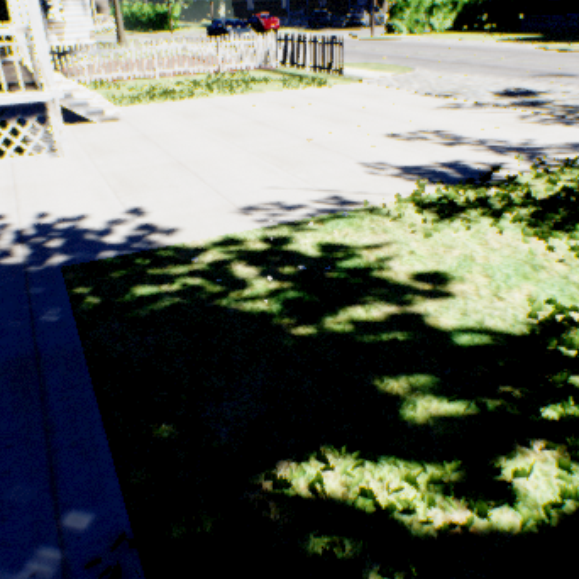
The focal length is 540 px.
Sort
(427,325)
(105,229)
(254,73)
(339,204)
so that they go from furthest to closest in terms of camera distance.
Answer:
(254,73) → (339,204) → (105,229) → (427,325)

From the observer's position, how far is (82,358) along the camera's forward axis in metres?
3.88

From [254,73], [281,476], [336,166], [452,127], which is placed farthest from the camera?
[254,73]

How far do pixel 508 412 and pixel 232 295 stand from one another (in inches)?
93.6

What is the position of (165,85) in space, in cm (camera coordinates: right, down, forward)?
(-417, -682, 1782)

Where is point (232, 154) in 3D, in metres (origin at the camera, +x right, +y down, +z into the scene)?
(-0.98, -2.31, 9.18)

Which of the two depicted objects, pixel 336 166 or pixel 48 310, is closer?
pixel 48 310

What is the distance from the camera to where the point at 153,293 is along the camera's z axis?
4.74 m

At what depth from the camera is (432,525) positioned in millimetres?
2604

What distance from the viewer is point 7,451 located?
306 cm

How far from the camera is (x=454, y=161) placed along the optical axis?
8.42 m

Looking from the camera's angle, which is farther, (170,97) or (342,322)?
(170,97)

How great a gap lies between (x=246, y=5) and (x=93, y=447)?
77.3 metres

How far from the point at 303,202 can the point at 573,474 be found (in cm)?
469

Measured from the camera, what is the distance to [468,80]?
16480 mm

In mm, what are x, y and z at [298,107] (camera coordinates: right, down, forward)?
(205, -4497, 13284)

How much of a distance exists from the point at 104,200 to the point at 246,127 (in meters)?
4.90

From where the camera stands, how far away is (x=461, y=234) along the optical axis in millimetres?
5811

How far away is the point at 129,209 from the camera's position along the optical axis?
6.79 metres

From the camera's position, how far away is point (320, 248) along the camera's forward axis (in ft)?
18.3

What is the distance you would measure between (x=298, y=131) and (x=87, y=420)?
28.2ft

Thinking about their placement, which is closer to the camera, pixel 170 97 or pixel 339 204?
pixel 339 204

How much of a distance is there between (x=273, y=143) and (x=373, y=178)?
286cm
